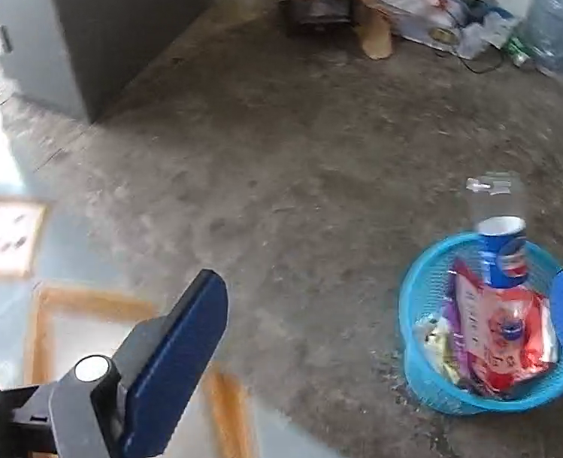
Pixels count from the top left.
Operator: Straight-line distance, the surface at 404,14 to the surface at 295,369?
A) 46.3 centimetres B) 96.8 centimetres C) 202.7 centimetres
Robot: B
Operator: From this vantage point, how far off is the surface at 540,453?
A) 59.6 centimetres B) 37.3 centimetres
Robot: A
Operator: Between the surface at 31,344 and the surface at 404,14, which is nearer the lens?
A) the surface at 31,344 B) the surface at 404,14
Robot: A
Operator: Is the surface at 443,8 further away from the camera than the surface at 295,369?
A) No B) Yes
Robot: B
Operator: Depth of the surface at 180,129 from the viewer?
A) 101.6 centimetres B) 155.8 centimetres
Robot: A
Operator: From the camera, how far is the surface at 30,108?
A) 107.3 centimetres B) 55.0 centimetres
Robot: A
